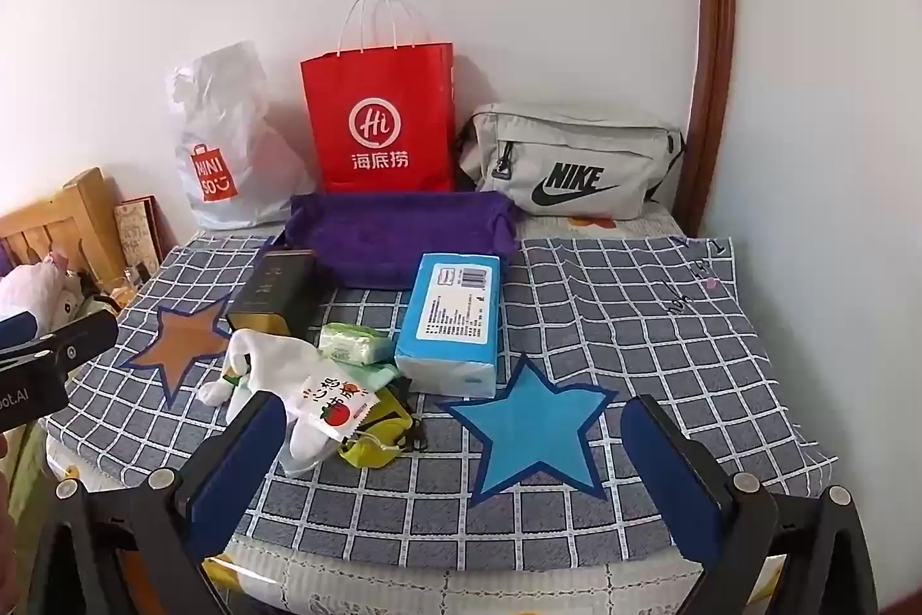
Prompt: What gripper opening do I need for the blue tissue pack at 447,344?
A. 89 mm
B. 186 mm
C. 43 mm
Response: A

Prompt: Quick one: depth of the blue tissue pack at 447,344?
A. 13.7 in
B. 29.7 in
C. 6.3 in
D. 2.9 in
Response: A

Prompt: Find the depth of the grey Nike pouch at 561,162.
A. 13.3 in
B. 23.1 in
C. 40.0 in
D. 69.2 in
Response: B

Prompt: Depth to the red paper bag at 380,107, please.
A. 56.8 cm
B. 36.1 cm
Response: A

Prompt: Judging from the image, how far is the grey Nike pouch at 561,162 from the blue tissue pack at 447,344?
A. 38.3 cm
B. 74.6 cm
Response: A

